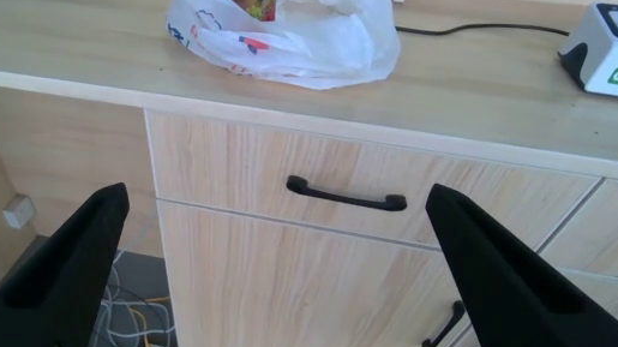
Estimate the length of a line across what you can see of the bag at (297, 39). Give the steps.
Physical span ≈ 24.4 cm
Edges: (177, 39), (397, 39)
Span in the image = 397 − 177 = 220 px
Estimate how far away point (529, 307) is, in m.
0.08
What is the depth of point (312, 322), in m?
0.62
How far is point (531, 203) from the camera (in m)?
0.40
